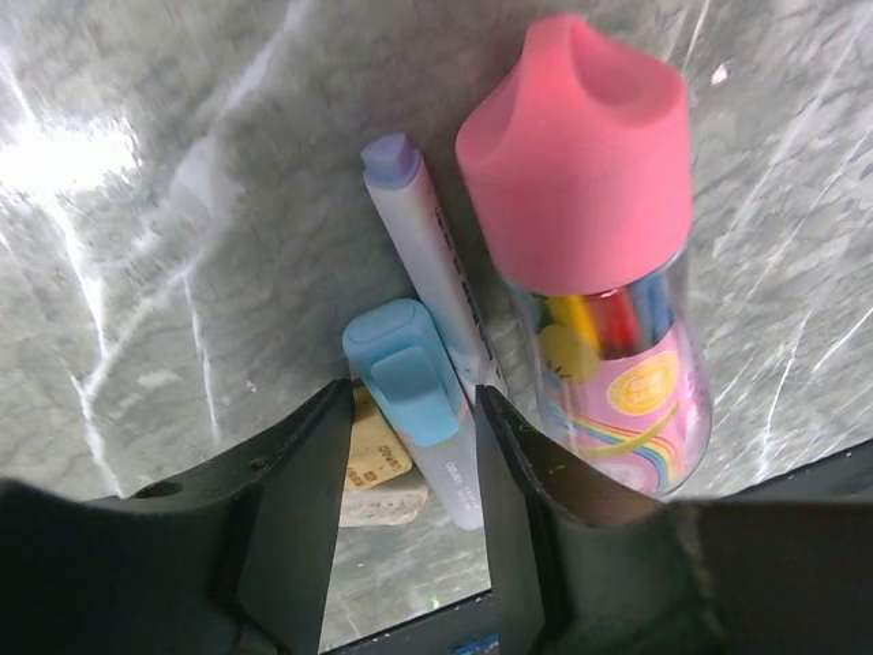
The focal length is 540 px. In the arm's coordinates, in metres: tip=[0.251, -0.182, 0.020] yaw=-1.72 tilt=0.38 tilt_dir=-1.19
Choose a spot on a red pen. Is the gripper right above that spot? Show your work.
Red pen: pixel (614, 317)
Going straight down, the gripper lands at: (413, 394)
Error right in the picture ≈ 0.035 m
Error up in the picture ≈ 0.042 m
Picture right, in the arm's axes = (cos(yaw), sin(yaw)) = (cos(-1.72), sin(-1.72)) = (-0.149, -0.989)
Picture up, in the arm's axes = (-sin(yaw), cos(yaw)) = (0.989, -0.149)
Move = error right · picture right + error up · picture up = 0.035 · (-0.149, -0.989) + 0.042 · (0.989, -0.149) = (0.036, -0.041) m
Target = tip + move = (0.251, -0.182) + (0.036, -0.041) = (0.287, -0.223) m
Distance to move = √(0.036² + (-0.041)²) = 0.055 m
Lined up (within 0.02 m)? 0.055 ≥ 0.02, so no
